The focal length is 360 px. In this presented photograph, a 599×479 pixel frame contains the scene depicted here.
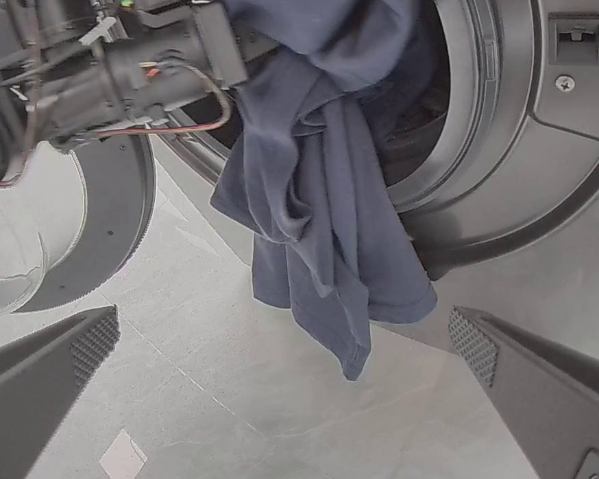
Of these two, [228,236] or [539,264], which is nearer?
[539,264]

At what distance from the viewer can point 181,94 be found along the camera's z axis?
0.631 feet

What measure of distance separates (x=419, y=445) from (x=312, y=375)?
18.6 cm

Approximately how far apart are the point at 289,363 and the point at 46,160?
1.509 feet

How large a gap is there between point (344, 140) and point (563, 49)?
144 mm

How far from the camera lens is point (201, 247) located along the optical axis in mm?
825

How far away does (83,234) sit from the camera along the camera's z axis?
15.78 inches

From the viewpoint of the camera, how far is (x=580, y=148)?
0.474ft

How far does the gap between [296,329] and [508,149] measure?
0.506 meters

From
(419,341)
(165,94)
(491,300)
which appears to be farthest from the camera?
(419,341)

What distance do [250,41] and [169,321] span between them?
25.98 inches

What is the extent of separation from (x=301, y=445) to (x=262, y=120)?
1.566 ft

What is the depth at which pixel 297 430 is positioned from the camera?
521mm

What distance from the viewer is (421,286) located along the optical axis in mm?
295

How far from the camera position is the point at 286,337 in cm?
61.8

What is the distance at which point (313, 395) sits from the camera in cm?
54.4

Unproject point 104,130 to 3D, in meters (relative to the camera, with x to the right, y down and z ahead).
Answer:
(-0.126, -0.065, 0.202)

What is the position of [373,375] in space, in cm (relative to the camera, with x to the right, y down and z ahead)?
(10.7, 20.3, 52.9)

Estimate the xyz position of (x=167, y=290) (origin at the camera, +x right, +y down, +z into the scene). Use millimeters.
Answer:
(-289, 122, 781)

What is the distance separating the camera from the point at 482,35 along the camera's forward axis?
0.125 m

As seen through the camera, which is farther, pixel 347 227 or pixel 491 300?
pixel 491 300

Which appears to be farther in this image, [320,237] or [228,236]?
[228,236]

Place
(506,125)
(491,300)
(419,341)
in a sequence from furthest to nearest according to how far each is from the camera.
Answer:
(419,341) → (491,300) → (506,125)
